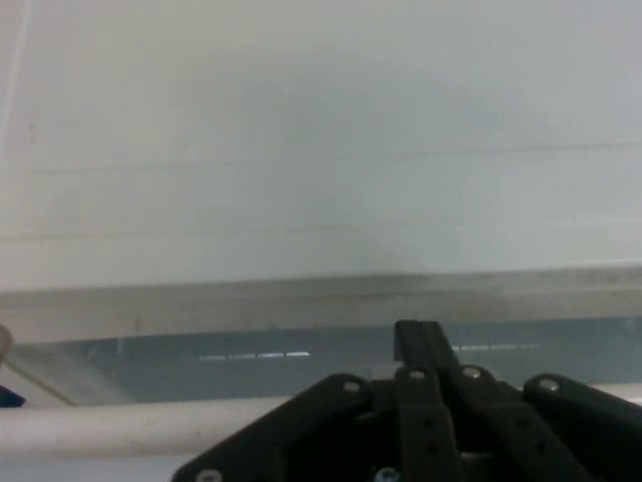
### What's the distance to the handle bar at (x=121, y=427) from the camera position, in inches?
8.5 inches

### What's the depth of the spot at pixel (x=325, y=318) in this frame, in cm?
25.1 centimeters

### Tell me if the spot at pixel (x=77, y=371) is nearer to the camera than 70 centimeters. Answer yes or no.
yes

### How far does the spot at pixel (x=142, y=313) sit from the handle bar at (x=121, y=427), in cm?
4.6 centimeters

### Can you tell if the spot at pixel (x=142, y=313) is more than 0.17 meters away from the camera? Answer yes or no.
yes

